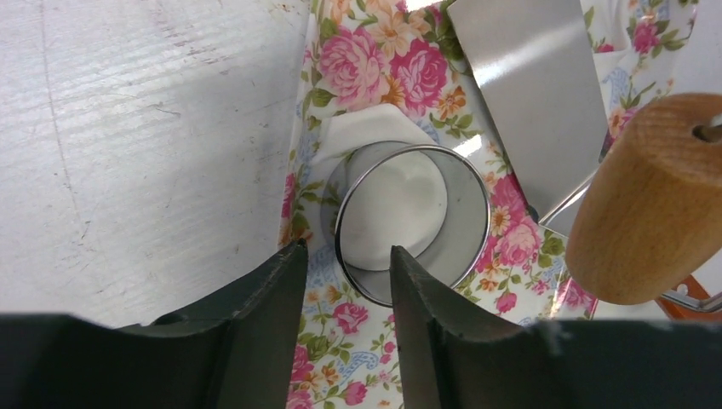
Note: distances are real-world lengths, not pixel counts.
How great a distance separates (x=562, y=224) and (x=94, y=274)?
0.24m

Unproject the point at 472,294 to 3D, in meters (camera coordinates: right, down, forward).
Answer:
(0.067, 0.050, 0.217)

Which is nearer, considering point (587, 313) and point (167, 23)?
point (167, 23)

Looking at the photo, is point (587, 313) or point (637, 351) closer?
point (637, 351)

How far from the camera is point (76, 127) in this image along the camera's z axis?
133 mm

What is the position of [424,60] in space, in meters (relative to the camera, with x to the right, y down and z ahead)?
(0.030, -0.068, 0.169)

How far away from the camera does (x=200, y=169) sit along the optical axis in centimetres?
15.1

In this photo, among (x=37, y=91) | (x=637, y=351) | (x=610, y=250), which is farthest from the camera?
(x=37, y=91)

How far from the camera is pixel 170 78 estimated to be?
0.457ft

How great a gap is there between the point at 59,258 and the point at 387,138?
14.3 cm

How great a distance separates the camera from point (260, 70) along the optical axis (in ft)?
0.49

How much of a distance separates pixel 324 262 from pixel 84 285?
0.10 meters

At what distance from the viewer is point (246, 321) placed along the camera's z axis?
0.241 ft

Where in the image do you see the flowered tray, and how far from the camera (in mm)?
(375,51), 161 mm

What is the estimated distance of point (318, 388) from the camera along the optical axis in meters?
0.20

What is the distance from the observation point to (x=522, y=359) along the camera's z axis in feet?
0.11

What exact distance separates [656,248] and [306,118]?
0.400ft

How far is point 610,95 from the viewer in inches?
8.47
